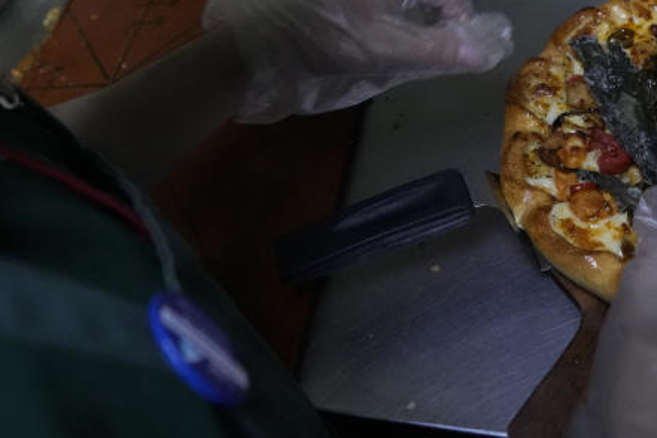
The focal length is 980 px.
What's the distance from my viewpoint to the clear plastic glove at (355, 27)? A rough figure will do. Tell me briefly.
Somewhere near 624 mm.

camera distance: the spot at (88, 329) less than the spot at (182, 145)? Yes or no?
Yes

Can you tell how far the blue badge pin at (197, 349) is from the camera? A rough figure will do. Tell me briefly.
That's 388 mm.

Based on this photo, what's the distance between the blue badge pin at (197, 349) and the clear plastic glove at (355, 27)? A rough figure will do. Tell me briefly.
Looks like 280 mm.

